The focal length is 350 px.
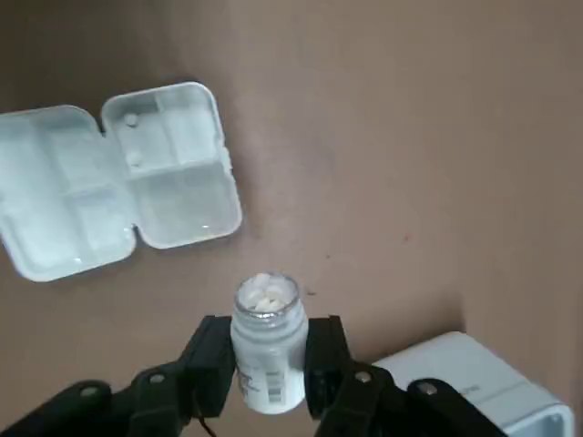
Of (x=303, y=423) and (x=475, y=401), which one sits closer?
(x=475, y=401)

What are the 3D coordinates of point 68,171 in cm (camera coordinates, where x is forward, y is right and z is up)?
(23.5, -15.1, 3.4)

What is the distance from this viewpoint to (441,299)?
0.362m

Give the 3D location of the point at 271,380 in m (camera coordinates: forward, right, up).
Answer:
(0.123, -0.008, -0.055)

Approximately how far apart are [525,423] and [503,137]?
24.1 cm

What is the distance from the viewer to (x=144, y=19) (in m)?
0.234

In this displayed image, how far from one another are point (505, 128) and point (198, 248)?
0.298 metres

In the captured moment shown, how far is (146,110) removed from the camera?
0.236m

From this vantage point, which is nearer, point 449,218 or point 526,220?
point 449,218

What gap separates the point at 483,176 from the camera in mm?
335

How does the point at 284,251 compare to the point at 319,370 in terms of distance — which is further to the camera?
the point at 284,251

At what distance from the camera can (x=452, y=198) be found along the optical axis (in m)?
0.333

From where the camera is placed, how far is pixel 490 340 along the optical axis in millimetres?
396

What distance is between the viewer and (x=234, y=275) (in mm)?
299

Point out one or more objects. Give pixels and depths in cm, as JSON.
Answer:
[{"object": "medicine box", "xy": [119, 173], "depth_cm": 24.3}, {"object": "medicine bottle", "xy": [267, 305], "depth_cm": 11.7}]

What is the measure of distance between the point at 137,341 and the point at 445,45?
0.356m

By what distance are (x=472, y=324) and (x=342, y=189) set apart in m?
0.222

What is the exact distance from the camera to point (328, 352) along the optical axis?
11.6 cm
